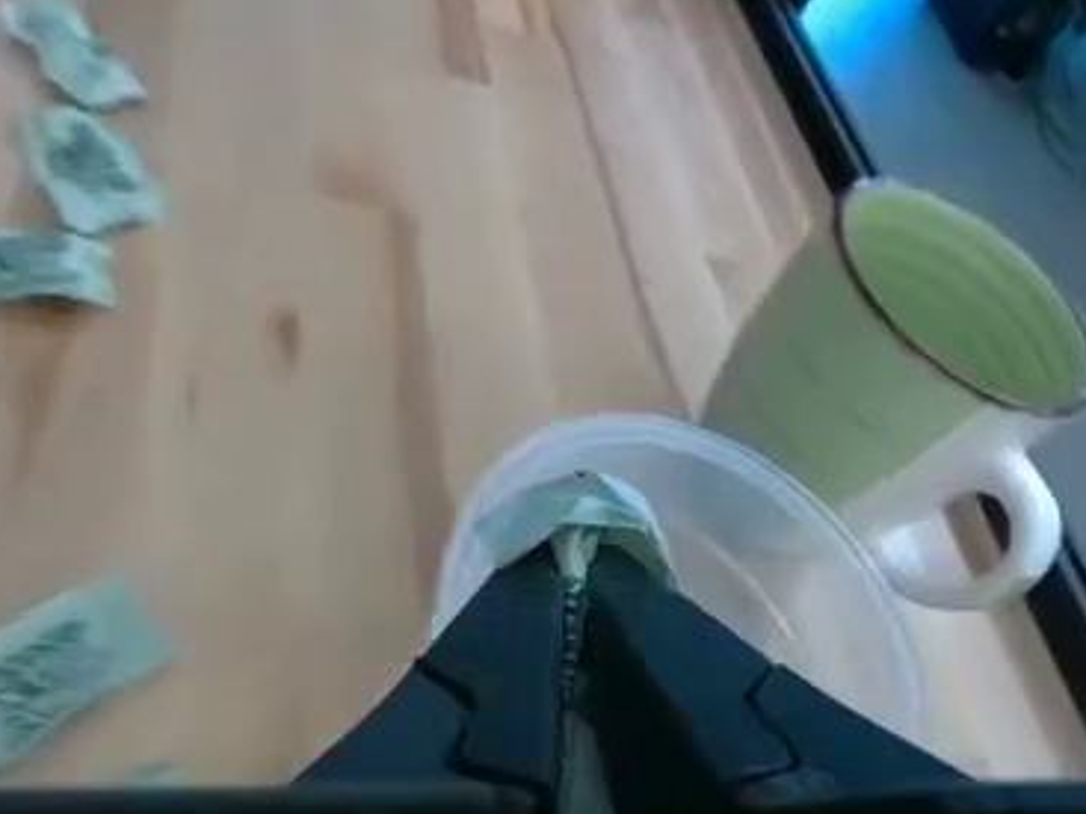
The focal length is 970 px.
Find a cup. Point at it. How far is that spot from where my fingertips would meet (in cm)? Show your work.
Where the fingertips would meet: pixel (592, 597), depth ≈ 10.9 cm
Cup: pixel (906, 365), depth ≈ 24.4 cm
Ahead = object depth - fingertip depth = 24.4 - 10.9 = 13.5 cm
Right of the fingertips ≈ 9.3 cm
Down from the fingertips ≈ -3.5 cm
Distance = √(ahead² + right² + down²) = √(13.5² + 9.3² + (-3.5)²) = 16.8 cm
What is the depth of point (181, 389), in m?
0.278
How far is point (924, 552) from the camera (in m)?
0.355
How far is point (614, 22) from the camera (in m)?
0.513
